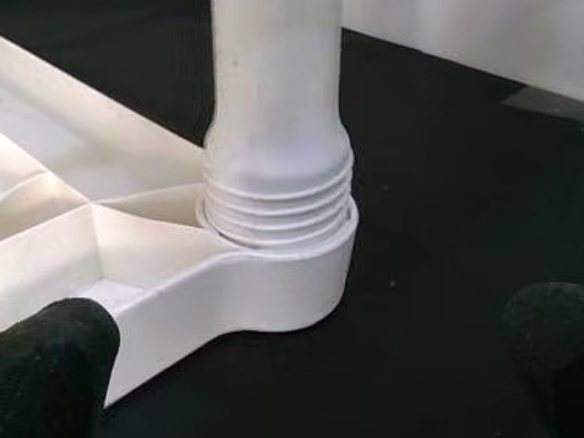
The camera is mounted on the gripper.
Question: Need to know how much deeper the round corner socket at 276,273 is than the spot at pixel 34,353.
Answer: 0.153 meters

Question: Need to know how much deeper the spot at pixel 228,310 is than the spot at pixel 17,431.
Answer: 0.169 meters

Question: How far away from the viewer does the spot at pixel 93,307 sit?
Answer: 0.096 meters

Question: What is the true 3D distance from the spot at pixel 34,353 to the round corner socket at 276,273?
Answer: 0.155 meters

